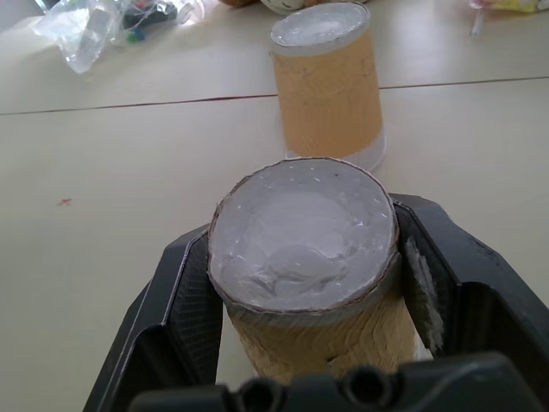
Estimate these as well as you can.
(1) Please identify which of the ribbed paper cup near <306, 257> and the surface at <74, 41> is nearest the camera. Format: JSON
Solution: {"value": "ribbed paper cup near <306, 257>"}
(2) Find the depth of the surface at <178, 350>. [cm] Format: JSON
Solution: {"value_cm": 6.4}
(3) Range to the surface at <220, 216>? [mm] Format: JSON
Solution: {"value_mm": 91}
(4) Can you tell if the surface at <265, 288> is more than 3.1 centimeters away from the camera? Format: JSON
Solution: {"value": true}
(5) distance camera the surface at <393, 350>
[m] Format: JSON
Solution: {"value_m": 0.090}
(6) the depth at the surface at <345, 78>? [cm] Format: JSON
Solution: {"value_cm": 17.7}
